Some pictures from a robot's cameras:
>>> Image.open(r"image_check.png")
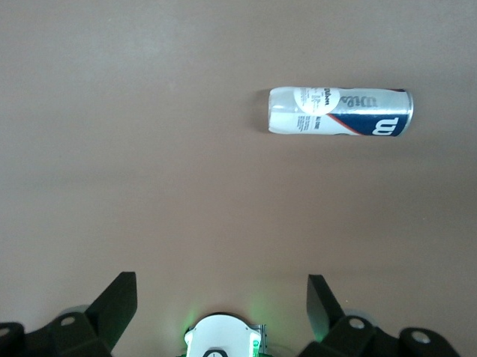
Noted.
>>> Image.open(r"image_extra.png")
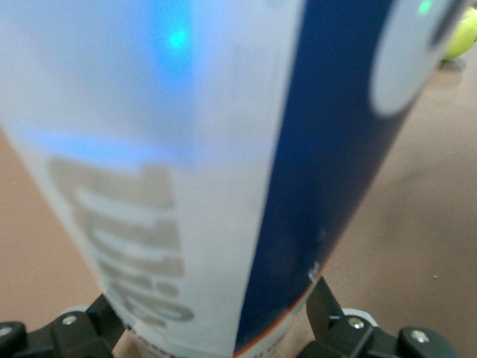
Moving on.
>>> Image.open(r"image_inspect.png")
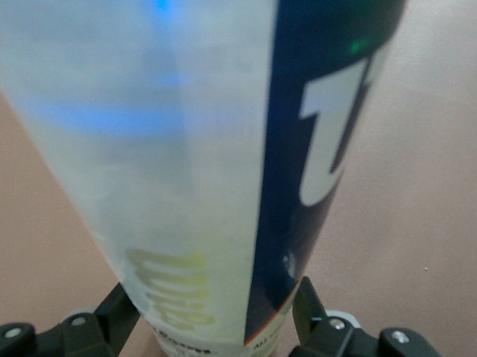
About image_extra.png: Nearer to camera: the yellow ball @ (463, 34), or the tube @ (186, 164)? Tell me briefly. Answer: The tube is closer.
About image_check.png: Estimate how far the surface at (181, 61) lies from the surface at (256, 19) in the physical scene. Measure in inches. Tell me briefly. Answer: My estimate is 5.5 in.
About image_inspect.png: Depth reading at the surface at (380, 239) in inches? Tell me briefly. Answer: Roughly 9.4 in.
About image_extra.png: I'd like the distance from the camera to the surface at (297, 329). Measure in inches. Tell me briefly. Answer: Around 6.5 in.
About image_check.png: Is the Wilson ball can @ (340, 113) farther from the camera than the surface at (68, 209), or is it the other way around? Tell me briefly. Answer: The surface at (68, 209) is deeper.
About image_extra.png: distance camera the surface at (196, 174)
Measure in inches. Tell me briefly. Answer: 4.0 in, roughly.
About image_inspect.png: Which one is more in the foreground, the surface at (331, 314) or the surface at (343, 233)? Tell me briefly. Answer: the surface at (331, 314)
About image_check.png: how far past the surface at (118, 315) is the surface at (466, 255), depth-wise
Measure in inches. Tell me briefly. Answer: by 18.5 in
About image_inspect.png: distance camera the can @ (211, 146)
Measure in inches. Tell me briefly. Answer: 2.4 in or so.
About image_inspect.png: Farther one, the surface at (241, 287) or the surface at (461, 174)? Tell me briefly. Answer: Farther: the surface at (461, 174)
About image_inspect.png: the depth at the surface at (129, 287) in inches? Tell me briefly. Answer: Approximately 4.0 in.
